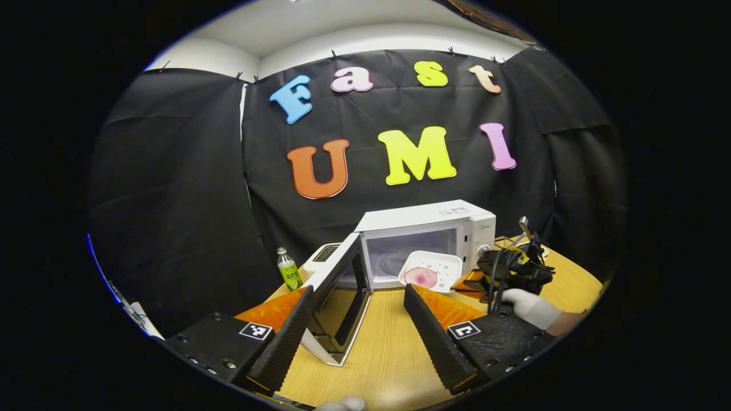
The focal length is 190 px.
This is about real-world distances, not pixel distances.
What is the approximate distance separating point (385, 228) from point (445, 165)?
0.54 m

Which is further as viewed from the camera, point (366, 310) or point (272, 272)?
point (272, 272)

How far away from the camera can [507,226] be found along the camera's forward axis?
0.74 metres

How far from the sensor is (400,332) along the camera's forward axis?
32.8cm

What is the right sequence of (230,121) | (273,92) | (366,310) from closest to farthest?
1. (366,310)
2. (230,121)
3. (273,92)

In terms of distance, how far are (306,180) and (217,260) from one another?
0.61m

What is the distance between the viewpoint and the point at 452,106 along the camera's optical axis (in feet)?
2.42

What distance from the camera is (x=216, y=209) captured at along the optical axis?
62.6 cm

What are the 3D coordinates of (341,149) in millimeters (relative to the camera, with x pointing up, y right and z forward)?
(303, -100, 799)

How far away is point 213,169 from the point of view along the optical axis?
61.4cm

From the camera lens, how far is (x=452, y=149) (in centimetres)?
76.9

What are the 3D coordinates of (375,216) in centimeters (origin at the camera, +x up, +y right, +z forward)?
(-3.3, 4.1, 63.0)

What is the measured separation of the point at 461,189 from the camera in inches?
30.57

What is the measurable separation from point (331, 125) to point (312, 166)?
0.25 meters

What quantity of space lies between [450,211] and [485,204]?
0.41 meters

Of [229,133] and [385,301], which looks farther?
[229,133]

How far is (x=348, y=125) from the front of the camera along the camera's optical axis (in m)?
0.79

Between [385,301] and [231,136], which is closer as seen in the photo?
[385,301]

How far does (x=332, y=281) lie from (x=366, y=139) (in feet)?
2.36

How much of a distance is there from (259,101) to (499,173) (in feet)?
4.53

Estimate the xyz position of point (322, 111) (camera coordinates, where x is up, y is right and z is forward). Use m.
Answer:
(0.547, -0.205, 0.775)

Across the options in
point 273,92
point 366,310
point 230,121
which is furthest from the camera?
point 273,92

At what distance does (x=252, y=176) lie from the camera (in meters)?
0.80
